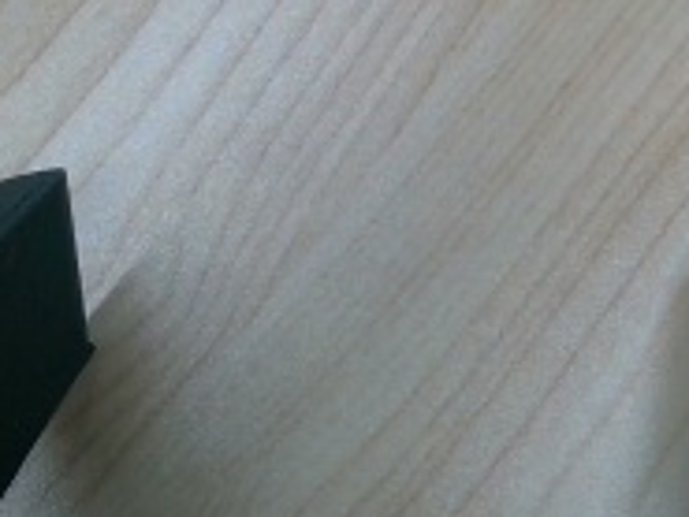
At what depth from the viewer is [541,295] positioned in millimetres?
104

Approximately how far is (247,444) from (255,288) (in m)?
0.02

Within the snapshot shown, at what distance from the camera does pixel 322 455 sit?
3.81 inches

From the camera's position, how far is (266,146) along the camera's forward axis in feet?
0.37

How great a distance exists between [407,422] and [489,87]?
0.162ft

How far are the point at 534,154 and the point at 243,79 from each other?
0.140 ft

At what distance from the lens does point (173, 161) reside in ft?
0.36

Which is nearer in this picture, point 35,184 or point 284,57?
point 35,184

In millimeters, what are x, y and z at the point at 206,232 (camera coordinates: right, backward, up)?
(-18, -107, 4)

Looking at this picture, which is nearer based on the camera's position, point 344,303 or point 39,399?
point 39,399

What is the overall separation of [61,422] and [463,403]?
0.05 metres

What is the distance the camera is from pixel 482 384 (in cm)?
9.9

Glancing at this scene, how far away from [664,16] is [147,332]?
0.289 feet

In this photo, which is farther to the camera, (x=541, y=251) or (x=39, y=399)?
(x=541, y=251)

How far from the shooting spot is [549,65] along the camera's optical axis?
0.12 meters

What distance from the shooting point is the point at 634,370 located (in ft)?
0.33

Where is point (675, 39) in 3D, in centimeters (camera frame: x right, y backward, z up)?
(5.0, -11.8, 3.3)

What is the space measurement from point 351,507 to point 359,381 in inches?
0.58

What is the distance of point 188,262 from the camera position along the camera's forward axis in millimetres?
106

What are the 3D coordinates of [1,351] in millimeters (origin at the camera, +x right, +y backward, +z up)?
(-32, -76, -9)

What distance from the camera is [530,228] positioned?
0.11 metres
